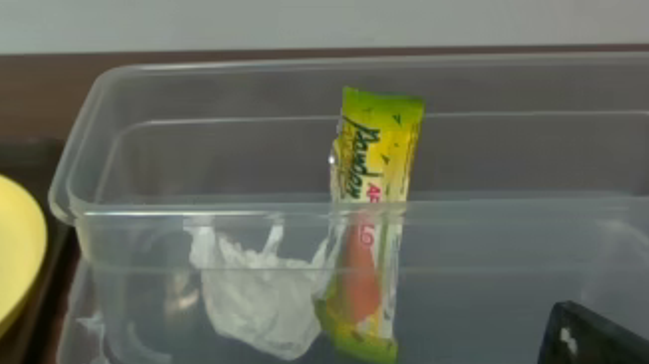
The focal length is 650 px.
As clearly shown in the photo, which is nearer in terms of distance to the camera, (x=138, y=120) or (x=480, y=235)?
(x=480, y=235)

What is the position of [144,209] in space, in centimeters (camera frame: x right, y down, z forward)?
(-6.7, 1.1, 23.5)

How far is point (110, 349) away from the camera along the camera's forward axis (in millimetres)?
284

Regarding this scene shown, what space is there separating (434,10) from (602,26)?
0.506ft

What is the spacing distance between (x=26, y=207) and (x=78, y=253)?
0.138 ft

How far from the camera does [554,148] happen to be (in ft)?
1.27

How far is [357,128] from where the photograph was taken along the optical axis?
335mm

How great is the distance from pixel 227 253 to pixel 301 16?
387 millimetres

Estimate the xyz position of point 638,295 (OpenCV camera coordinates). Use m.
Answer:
(0.121, 0.044, 0.283)

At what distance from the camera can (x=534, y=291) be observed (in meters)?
0.28

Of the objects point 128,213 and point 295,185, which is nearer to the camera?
point 128,213

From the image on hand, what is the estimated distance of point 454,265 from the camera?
0.869 feet

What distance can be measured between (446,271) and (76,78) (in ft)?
1.32

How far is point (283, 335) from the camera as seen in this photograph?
0.28 m

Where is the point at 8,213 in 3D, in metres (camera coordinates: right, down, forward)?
(-0.187, 0.020, 0.361)

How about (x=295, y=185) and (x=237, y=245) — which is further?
(x=295, y=185)

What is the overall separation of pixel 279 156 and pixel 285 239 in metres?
0.12

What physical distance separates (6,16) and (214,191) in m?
0.34

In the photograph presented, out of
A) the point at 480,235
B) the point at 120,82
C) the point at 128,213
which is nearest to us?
the point at 128,213

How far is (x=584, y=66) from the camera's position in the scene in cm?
35.9

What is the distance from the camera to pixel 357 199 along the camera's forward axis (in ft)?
1.09

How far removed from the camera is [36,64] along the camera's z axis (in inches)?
22.20

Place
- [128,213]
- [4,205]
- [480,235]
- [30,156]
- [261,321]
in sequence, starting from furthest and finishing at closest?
[30,156] > [4,205] > [261,321] > [480,235] > [128,213]
